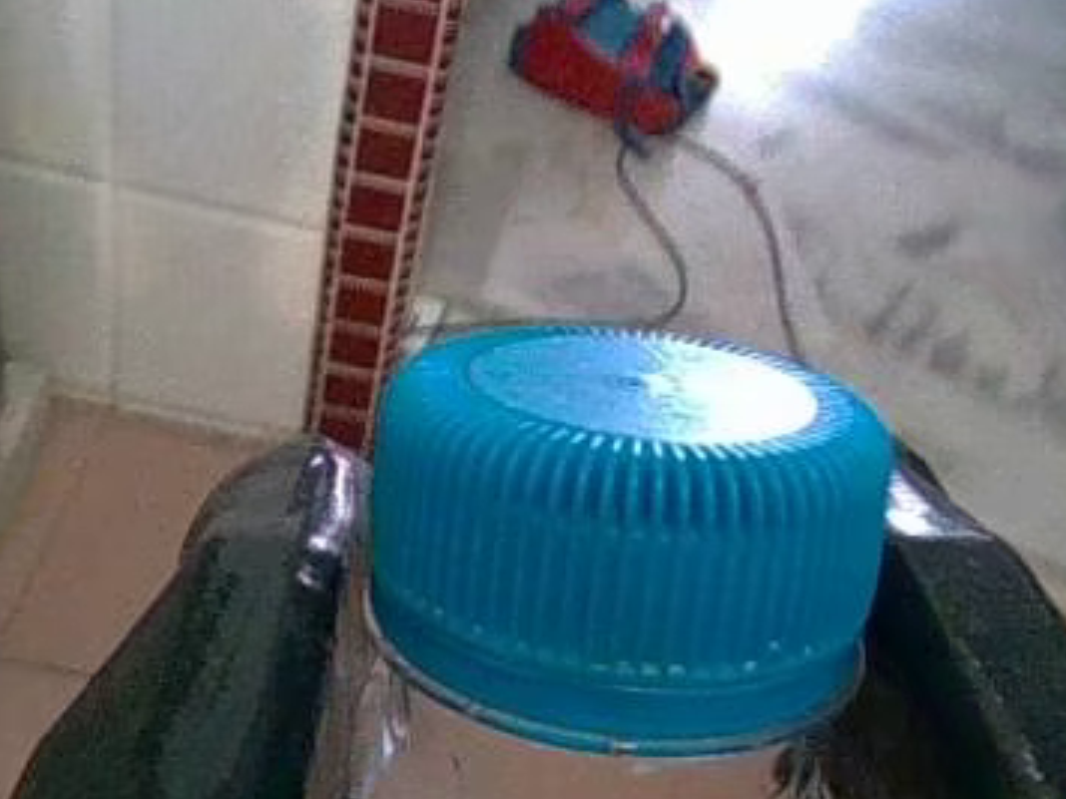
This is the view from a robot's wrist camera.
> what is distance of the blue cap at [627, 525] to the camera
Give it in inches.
approximately 2.4 in
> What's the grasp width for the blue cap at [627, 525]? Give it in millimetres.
approximately 29 mm
